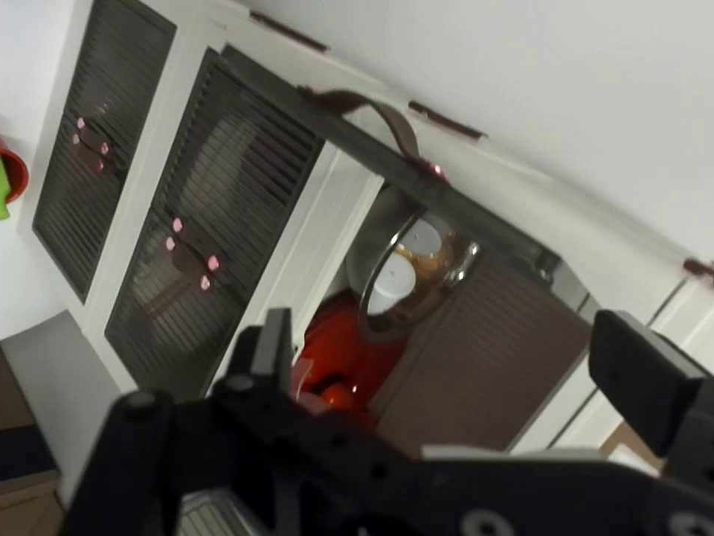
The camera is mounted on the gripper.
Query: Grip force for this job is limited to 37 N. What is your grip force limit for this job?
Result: 37 N
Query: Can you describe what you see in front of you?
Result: I see a white cabinet with dark ribbed door panels, one of them open to show kitchenware inside, with my black gripper at the bottom of the view.
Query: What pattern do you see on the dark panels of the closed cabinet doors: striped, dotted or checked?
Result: Striped
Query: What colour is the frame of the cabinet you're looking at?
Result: The cabinet frame is white.
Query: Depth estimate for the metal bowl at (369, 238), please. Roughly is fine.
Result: 471 mm
